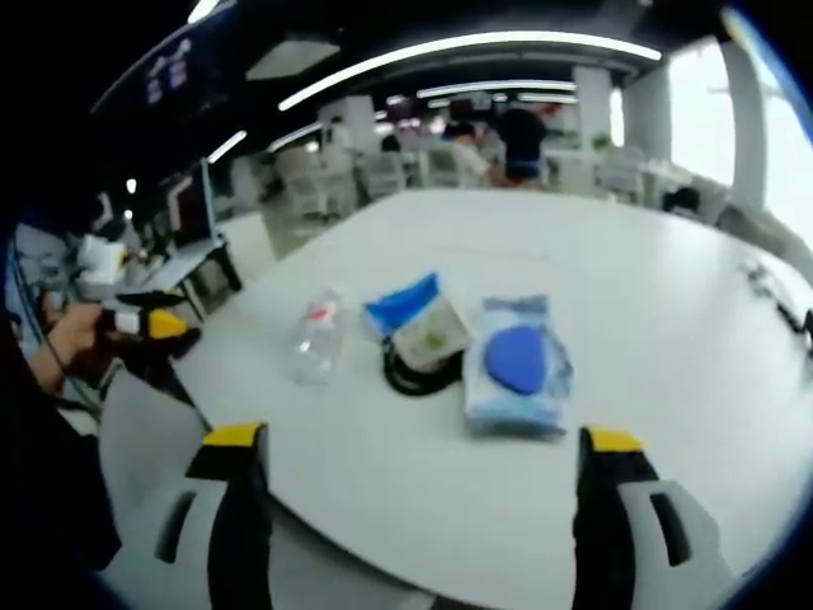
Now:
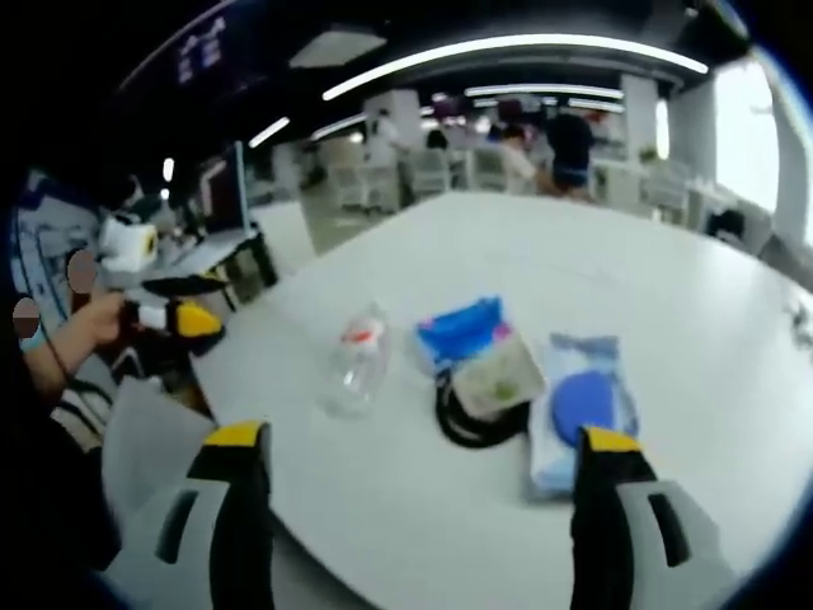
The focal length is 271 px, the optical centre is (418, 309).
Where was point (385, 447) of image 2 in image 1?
[343, 404]
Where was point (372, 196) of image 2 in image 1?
[330, 203]
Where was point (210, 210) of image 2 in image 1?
[178, 224]
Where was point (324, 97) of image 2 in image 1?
[280, 107]
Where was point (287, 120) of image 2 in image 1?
[244, 133]
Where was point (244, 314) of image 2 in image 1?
[216, 315]
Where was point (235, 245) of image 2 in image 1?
[204, 255]
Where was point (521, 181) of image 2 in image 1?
[474, 176]
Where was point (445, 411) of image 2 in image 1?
[392, 368]
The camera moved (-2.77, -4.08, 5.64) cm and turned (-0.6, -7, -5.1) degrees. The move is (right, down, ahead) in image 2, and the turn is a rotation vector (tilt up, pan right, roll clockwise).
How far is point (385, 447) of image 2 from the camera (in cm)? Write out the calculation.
Same point in image 1: (343, 404)
Lens distortion: too large to triangulate
Depth by eye ≈ 25.6 cm
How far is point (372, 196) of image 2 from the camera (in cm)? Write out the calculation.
Same point in image 1: (330, 203)
Lens distortion: too large to triangulate
Depth by eye ≈ 288.4 cm
